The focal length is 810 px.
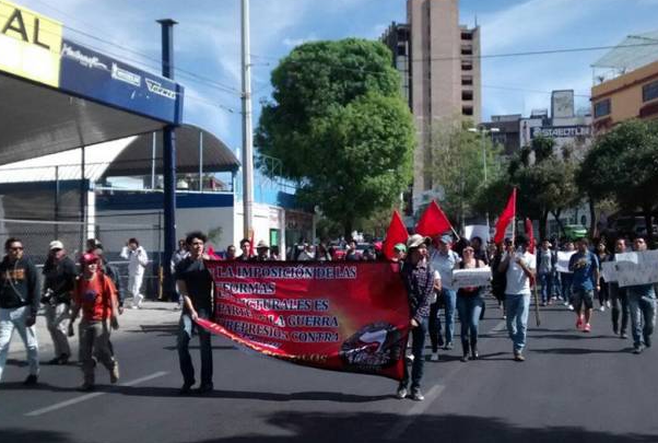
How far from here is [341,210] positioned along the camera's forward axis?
41.7 meters

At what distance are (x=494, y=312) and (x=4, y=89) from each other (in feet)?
39.0

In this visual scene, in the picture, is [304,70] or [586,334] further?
[304,70]

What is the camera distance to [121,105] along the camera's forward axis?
18.4 metres

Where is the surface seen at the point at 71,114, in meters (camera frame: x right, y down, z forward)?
(-6.47, -2.69, 20.31)

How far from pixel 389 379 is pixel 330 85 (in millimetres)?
37966

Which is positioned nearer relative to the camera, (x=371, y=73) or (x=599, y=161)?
(x=599, y=161)

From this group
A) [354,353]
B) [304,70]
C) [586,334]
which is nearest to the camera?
[354,353]

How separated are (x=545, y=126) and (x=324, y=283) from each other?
72457 mm

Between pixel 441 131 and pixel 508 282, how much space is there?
45.7 m

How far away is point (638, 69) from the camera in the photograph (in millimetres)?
54449

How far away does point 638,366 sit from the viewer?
34.6 feet

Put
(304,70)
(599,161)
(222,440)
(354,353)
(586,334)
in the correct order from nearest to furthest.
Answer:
(222,440)
(354,353)
(586,334)
(599,161)
(304,70)

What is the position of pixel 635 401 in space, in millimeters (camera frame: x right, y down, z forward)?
(3173, 1866, 8378)

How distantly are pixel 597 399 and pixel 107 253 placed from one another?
2427cm

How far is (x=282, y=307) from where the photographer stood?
358 inches

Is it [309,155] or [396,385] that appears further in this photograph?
[309,155]

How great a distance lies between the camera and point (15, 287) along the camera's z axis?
9.30m

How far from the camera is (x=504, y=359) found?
11306 millimetres

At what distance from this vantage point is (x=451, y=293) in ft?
39.0

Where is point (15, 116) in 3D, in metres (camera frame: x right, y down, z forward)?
(-7.98, -2.67, 20.57)

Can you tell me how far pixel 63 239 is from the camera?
26025mm

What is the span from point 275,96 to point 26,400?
39.3 m
